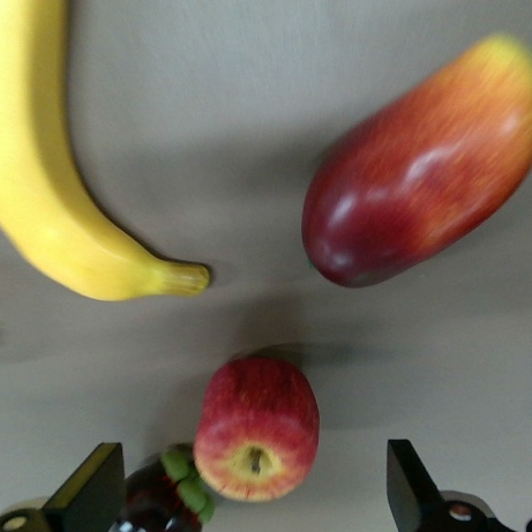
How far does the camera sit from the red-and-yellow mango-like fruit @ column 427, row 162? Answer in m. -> 0.16 m
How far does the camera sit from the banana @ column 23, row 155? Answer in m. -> 0.19 m
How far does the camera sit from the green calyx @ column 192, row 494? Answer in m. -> 0.28 m
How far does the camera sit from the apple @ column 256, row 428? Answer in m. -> 0.22 m
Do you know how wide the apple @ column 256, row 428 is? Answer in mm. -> 62 mm
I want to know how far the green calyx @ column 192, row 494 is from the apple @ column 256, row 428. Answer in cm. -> 10 cm
